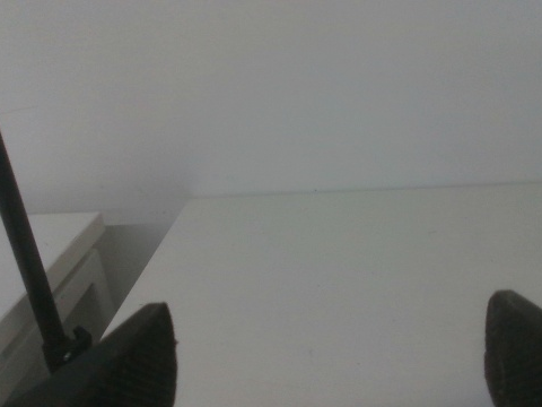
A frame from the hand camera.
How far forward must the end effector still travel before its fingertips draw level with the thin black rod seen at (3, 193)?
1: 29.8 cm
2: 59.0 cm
1: 29.8 cm
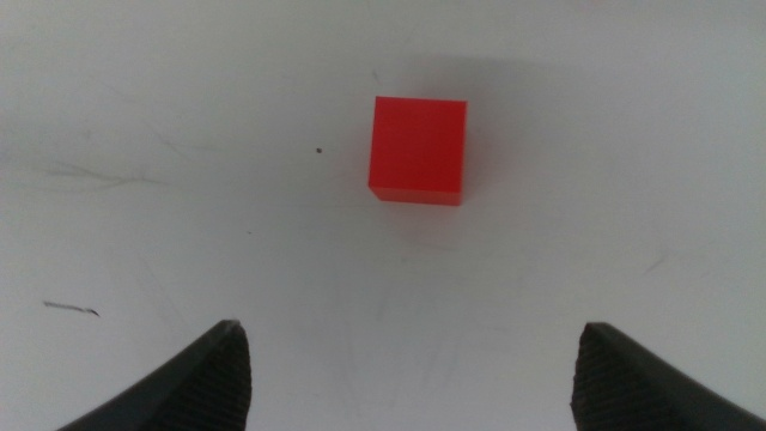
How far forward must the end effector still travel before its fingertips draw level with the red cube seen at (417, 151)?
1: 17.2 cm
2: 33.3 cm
1: 17.2 cm
